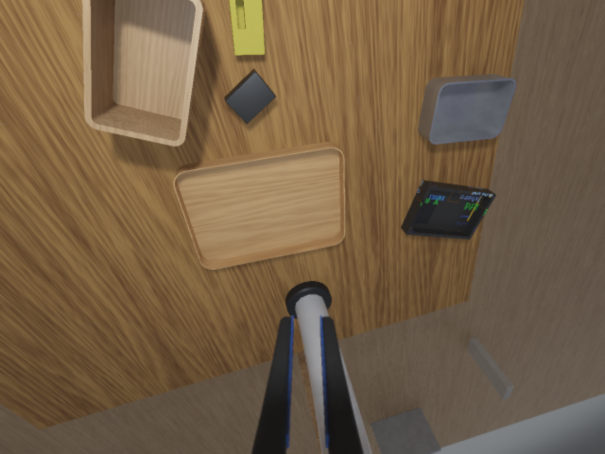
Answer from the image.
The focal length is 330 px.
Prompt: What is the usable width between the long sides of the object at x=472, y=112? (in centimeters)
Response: 8 cm.

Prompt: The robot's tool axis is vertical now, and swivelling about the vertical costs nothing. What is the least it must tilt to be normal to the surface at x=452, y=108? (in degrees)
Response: 0 deg.

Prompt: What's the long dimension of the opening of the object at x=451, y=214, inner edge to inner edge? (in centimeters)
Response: 13 cm.

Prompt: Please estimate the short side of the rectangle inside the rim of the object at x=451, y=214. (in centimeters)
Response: 8 cm.

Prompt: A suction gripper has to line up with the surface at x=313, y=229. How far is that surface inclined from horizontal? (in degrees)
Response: 0 deg.

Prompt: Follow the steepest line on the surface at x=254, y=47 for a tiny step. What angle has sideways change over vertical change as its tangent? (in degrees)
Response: 90 deg.

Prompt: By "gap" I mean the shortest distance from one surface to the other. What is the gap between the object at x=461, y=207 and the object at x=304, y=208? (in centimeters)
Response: 12 cm.

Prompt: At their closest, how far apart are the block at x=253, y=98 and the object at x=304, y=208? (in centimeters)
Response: 5 cm.

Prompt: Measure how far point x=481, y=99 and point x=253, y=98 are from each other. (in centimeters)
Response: 34 cm.

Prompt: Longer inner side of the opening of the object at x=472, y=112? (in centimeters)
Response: 11 cm.

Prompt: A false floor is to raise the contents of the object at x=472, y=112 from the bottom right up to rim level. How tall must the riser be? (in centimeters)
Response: 3 cm.

